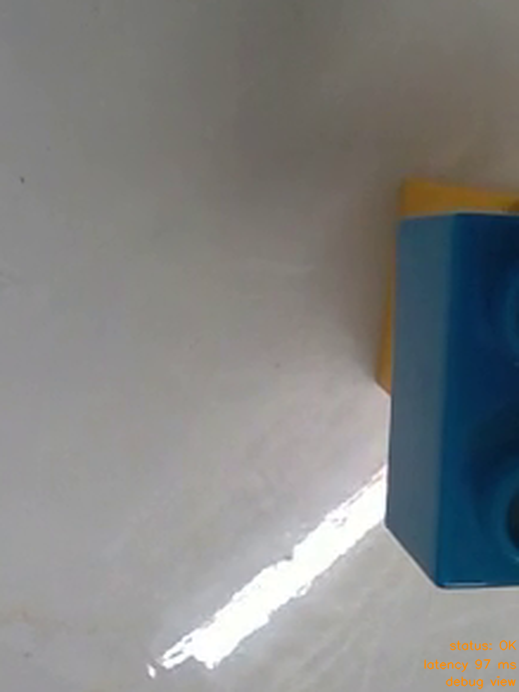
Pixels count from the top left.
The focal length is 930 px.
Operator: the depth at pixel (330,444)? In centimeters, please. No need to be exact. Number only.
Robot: 15
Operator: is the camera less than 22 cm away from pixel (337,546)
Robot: Yes
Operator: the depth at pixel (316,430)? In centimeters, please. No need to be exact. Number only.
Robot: 14
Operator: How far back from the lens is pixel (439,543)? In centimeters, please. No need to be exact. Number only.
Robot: 7
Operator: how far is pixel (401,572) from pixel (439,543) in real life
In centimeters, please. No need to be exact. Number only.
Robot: 8
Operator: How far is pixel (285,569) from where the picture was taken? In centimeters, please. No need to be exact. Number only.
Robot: 15
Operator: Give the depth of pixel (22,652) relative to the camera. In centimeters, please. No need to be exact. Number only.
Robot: 14
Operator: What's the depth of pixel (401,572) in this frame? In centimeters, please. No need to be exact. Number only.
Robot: 15
